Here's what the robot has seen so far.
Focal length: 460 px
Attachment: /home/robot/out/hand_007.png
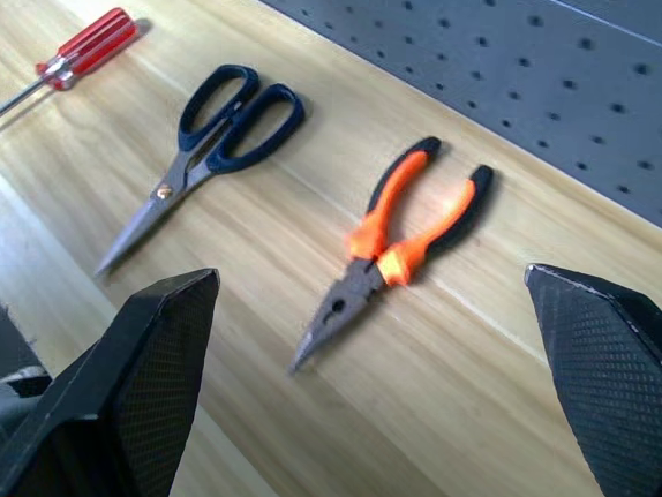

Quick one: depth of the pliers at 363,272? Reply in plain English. The camera's distance to the pliers at 363,272 comes out to 249mm.
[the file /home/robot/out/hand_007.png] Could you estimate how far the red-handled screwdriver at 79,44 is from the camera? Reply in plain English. The red-handled screwdriver at 79,44 has a depth from the camera of 359mm.
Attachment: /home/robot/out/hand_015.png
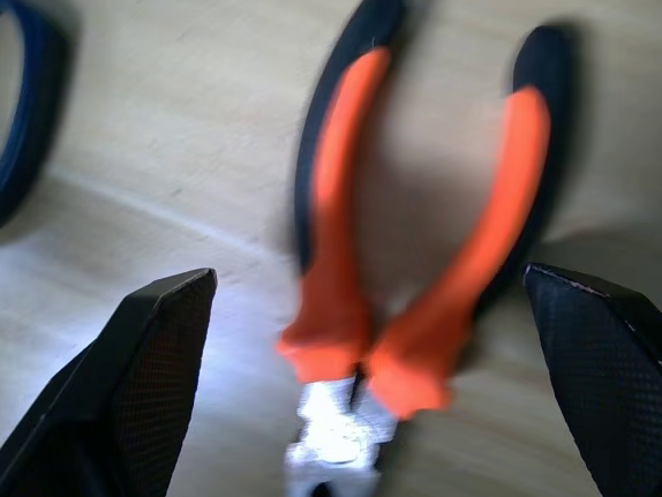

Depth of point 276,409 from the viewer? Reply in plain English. The distance between the lens and point 276,409 is 121mm.
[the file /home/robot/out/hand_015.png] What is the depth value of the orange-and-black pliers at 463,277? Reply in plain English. The camera is separated from the orange-and-black pliers at 463,277 by 102mm.
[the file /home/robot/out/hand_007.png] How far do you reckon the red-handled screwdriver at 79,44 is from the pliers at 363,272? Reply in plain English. A straight line from the red-handled screwdriver at 79,44 to the pliers at 363,272 would be 305mm long.
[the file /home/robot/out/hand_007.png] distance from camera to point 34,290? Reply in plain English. Looking through the camera, point 34,290 is about 288mm away.
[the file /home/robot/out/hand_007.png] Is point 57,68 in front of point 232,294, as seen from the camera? no
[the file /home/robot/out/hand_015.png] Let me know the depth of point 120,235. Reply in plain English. Measured from the camera, point 120,235 is 131mm away.
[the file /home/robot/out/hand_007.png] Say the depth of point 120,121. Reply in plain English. Judging by eye, point 120,121 is 329mm from the camera.
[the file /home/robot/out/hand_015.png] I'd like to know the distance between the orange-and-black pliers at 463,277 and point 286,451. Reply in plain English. The vector from the orange-and-black pliers at 463,277 to point 286,451 has a length of 66mm.
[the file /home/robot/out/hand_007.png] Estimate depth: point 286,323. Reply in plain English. Seen from the camera, point 286,323 lies at a depth of 253mm.
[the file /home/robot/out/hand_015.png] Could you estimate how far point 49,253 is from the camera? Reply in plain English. Point 49,253 lies at roughly 135mm from the camera.
